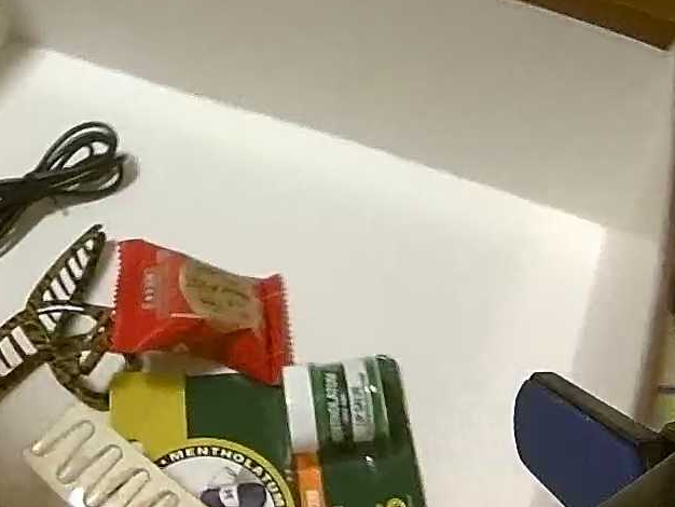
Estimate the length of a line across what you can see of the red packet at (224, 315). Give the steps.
Actual size ≈ 7.0 cm
Endpoints: (115, 293), (288, 328)
Apparent size = √((288 - 115)² + (328 - 293)²) = 177 px
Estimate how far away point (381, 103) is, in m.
0.360
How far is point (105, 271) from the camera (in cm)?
34.1
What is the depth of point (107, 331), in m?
0.297
